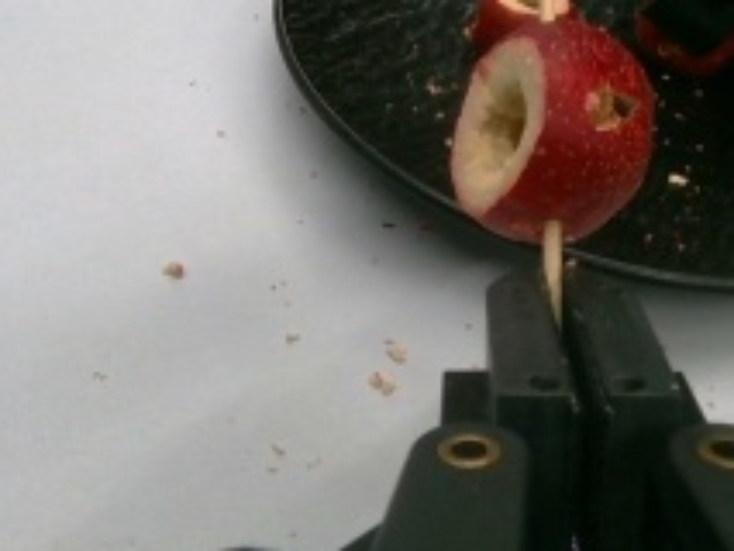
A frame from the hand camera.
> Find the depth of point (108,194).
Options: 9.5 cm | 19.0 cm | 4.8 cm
19.0 cm
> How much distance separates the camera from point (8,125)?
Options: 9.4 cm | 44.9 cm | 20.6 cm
20.6 cm
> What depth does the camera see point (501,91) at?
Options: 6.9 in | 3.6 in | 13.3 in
3.6 in
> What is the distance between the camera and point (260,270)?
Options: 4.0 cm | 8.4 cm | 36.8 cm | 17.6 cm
17.6 cm
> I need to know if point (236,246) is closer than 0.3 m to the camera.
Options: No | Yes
Yes
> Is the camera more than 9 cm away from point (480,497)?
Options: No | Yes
No
